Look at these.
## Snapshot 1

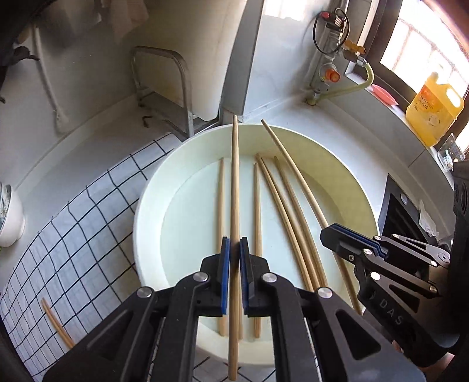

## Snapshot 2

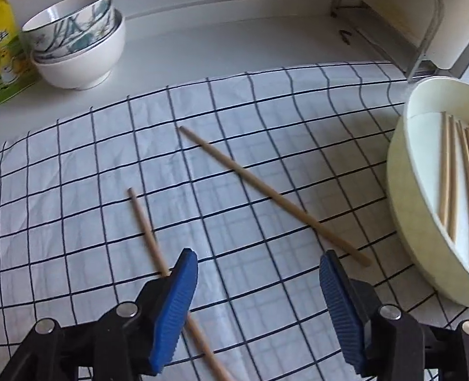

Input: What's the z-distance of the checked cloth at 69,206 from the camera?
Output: About 26.6 centimetres.
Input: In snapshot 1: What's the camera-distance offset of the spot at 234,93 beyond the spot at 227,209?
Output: About 5.0 centimetres.
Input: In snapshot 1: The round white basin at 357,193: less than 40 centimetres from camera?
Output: Yes.
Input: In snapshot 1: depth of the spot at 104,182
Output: About 22.8 centimetres.
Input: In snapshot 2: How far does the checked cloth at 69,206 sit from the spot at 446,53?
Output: About 49.4 centimetres.
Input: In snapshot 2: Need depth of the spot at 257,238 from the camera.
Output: About 25.8 centimetres.
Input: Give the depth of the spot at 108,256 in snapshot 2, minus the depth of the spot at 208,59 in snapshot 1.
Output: 6.9 centimetres.
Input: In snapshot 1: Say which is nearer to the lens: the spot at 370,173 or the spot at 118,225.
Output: The spot at 118,225.
